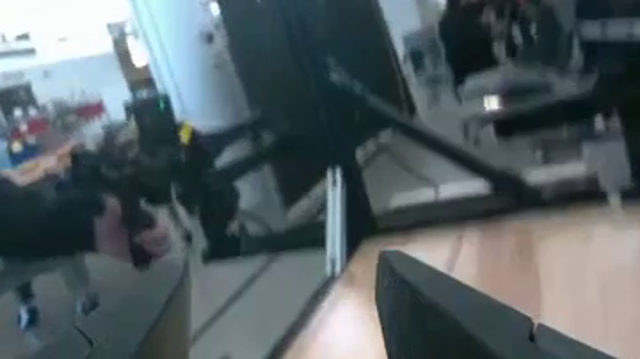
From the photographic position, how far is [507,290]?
0.591 meters

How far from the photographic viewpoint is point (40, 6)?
3869 mm

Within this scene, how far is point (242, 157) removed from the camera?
39.28 inches

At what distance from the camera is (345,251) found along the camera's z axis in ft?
2.580

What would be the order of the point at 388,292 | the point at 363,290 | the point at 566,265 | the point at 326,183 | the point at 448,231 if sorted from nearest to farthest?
1. the point at 388,292
2. the point at 566,265
3. the point at 363,290
4. the point at 448,231
5. the point at 326,183

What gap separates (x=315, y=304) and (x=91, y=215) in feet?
1.046

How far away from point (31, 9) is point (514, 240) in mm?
4079

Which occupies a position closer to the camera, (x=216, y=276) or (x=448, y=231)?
(x=448, y=231)

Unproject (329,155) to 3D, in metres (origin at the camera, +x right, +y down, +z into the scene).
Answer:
(0.011, -0.034, 0.818)

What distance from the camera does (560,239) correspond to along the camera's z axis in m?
0.672

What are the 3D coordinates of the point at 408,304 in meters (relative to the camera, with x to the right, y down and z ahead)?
(0.013, 0.019, 0.093)

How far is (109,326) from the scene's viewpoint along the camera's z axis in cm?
7.1

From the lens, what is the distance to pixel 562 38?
21.49 inches

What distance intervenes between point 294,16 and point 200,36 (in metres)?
3.812

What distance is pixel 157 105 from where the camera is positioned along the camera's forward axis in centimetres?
84.4

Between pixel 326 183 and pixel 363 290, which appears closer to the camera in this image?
pixel 363 290

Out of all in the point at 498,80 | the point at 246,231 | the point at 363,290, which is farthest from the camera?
the point at 498,80

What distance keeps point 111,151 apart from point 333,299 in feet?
1.216

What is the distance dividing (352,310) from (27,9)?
4.050 m

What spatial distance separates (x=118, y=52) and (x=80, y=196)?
3.855 meters

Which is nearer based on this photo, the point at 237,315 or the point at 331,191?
the point at 237,315

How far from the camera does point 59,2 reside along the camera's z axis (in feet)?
12.915

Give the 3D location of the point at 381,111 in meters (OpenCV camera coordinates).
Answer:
(0.078, -0.091, 0.786)
